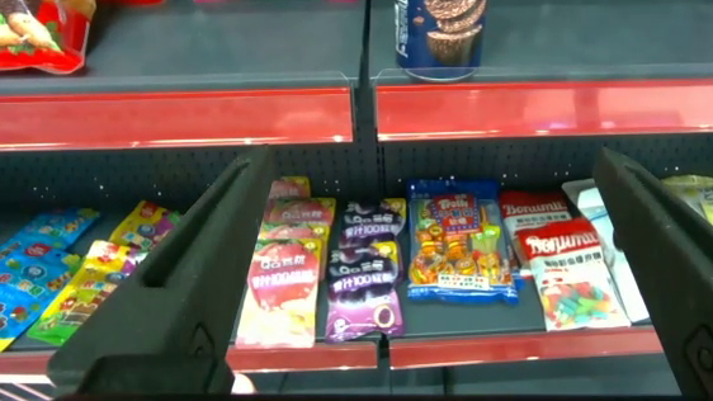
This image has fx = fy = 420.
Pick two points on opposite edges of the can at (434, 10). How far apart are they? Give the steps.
True size ≈ 6.0 cm
Edge pixels: (394, 9), (484, 13)
Size in pixels = √((484 − 394)² + (13 − 9)²) = 90 px
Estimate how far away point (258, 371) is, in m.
0.597
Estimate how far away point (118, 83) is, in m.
0.303
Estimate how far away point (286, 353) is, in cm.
58.6
